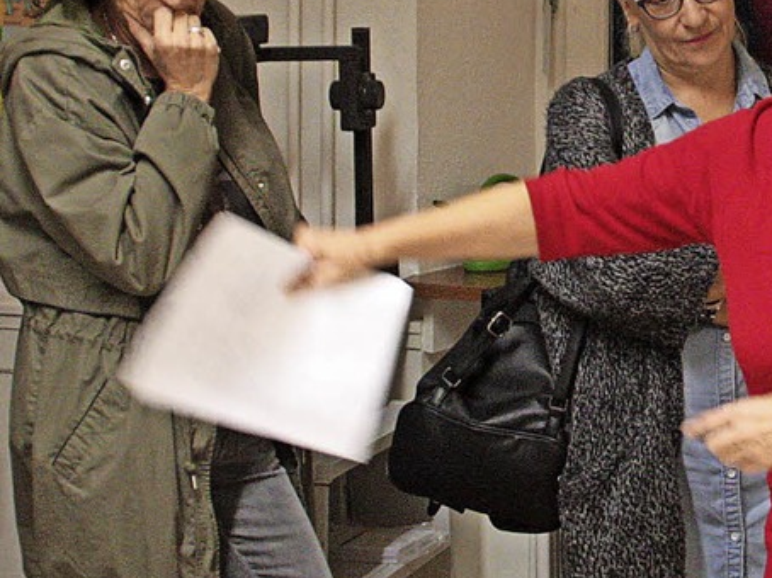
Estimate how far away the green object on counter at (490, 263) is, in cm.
648.2
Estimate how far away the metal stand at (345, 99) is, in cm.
601.4
